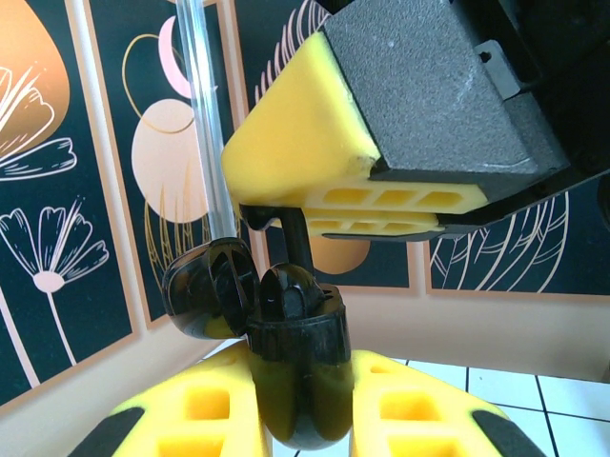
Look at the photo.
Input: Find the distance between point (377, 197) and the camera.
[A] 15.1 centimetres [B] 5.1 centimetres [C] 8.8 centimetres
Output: [C]
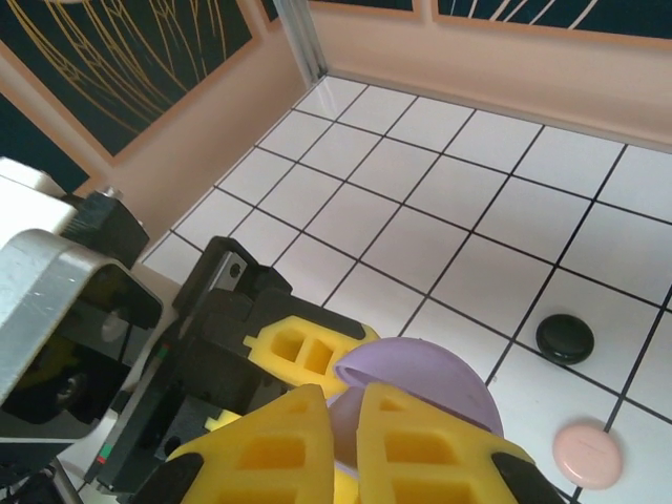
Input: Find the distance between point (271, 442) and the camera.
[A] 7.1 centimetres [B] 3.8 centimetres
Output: [A]
